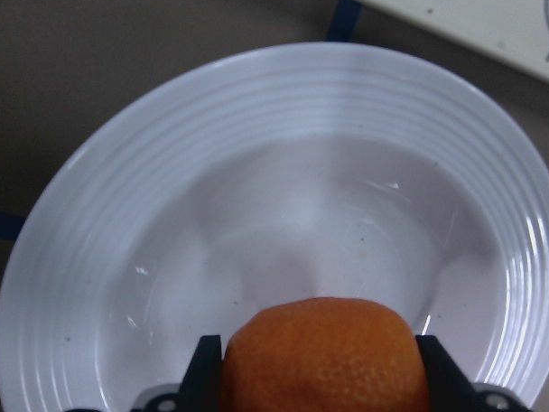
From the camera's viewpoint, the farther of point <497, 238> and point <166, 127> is point <497, 238>.
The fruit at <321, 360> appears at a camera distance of 12 cm.
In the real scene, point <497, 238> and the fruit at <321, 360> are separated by 10 cm, point to point.
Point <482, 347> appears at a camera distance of 19 cm.
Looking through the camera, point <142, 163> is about 13 cm away.
